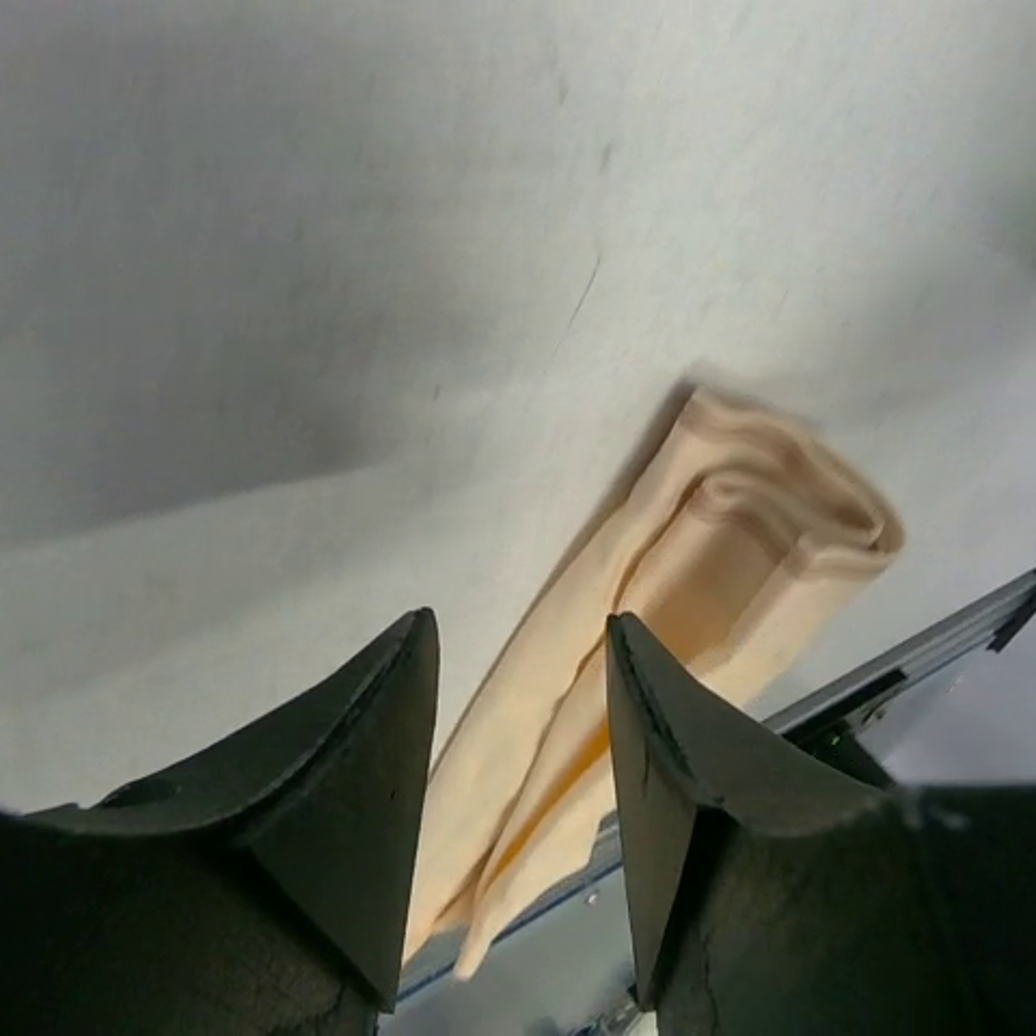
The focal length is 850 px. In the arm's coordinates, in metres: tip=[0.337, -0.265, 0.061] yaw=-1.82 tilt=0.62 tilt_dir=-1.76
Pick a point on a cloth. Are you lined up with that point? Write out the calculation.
Cloth: at (745, 534)
Going straight down, the gripper lands at: (399, 471)
Error right in the image ≈ 0.080 m
Error up in the image ≈ -0.046 m
Image right, in the arm's axes = (cos(yaw), sin(yaw)) = (cos(-1.82), sin(-1.82)) = (-0.247, -0.969)
Image up, in the arm's axes = (-sin(yaw), cos(yaw)) = (0.969, -0.247)
Move = error right · image right + error up · image up = 0.080 · (-0.247, -0.969) + (-0.046) · (0.969, -0.247) = (-0.064, -0.066) m
Goal = tip + move = (0.337, -0.265) + (-0.064, -0.066) = (0.273, -0.331) m
Distance to move = √((-0.064)² + (-0.066)²) = 0.092 m
Lined up (within 0.02 m)? 0.092 ≥ 0.02, so no
